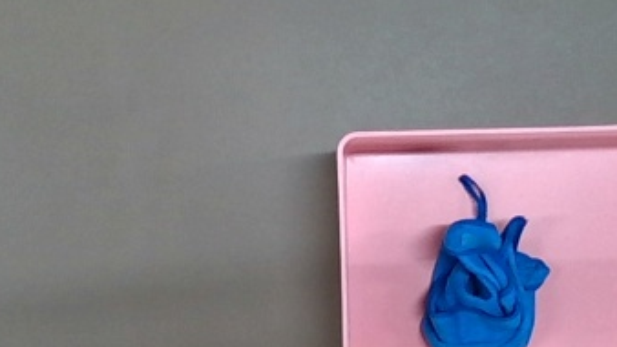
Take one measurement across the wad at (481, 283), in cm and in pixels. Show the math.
Physical size ~ 9.1 cm
Edges: (433, 270), (535, 298)
Size in pixels = sqrt((535 - 433)**2 + (298 - 270)**2) = 106 px
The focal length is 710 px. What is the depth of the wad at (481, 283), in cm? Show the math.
Depth = focal length * physical size / size in pixels = 710 * 9.1 / 106 = 61.0 cm
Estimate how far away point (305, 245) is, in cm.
63.1
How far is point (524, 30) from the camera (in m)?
0.60
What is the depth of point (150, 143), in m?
0.62
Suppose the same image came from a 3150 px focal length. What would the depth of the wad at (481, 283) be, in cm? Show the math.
Depth = focal length * physical size / size in pixels = 3150 * 9.1 / 106 = 270.4 cm
